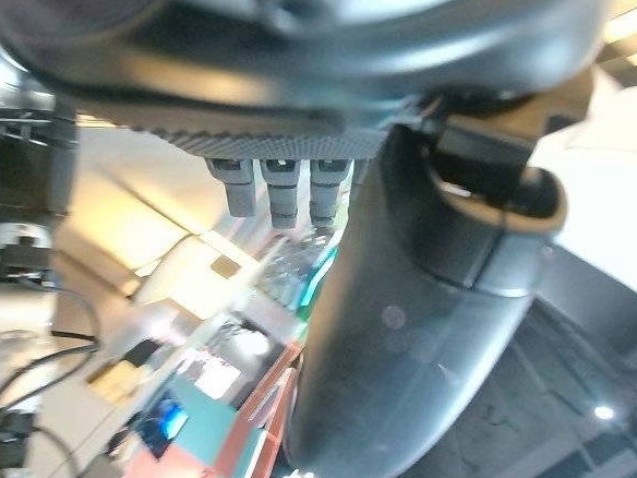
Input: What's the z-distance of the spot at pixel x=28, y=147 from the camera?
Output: 37 centimeters
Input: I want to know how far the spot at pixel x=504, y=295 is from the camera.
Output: 5 centimeters
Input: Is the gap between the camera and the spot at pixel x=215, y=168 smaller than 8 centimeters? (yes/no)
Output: no
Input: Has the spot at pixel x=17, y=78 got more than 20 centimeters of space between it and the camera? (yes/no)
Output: yes
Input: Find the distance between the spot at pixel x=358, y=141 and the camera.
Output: 8 centimeters
